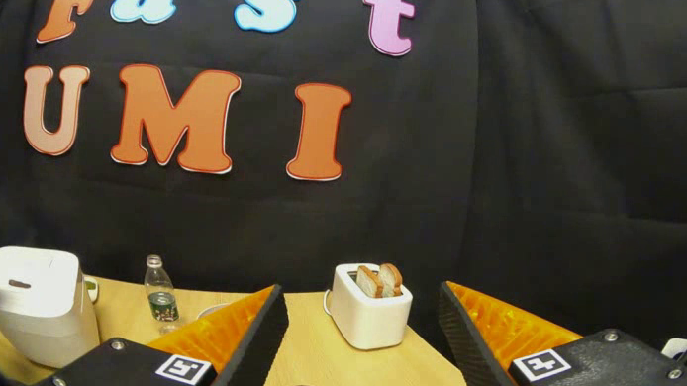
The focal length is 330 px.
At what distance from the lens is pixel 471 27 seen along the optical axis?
988 millimetres

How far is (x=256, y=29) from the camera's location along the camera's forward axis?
2.553ft

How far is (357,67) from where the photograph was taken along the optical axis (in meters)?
0.90

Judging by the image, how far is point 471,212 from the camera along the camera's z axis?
1.04m

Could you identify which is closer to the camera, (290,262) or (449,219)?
(290,262)

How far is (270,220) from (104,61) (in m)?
0.74

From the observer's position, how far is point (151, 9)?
0.66 meters

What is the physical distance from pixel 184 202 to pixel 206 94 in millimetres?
345

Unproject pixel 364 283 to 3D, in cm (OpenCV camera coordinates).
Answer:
(4.2, 21.6, 64.6)

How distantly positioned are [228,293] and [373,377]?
1.630 ft

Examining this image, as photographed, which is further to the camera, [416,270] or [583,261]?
[416,270]

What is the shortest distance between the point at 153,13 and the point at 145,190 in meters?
0.59

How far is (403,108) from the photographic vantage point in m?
0.97

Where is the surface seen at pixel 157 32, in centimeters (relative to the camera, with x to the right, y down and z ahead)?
(-54.6, -49.1, 68.9)

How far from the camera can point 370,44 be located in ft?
2.93

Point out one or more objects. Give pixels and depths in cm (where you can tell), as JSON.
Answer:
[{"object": "bottle", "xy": [160, 295], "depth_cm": 54.8}, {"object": "rice cooker", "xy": [38, 304]}]

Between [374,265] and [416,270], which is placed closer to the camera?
[374,265]

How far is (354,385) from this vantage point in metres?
0.50
